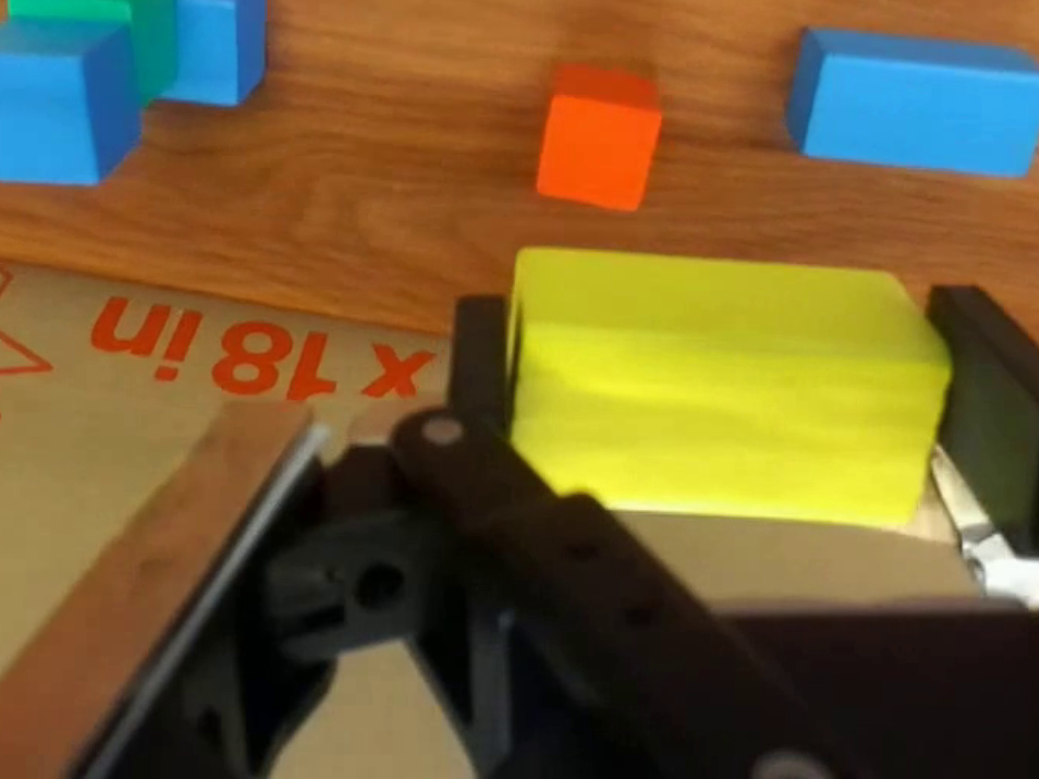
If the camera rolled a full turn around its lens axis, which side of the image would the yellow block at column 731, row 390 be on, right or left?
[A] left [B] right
B

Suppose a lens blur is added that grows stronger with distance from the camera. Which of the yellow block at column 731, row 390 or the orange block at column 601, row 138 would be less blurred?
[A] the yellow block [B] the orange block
A

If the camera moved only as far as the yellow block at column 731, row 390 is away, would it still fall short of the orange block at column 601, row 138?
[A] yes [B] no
A

